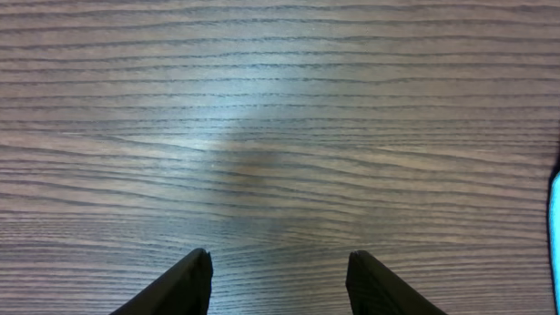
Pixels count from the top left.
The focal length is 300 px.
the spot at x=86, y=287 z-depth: 0.196 m
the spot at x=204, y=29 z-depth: 0.191 m
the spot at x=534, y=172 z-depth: 0.228 m
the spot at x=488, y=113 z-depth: 0.219 m
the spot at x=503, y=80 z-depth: 0.218 m
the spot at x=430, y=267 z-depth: 0.225 m
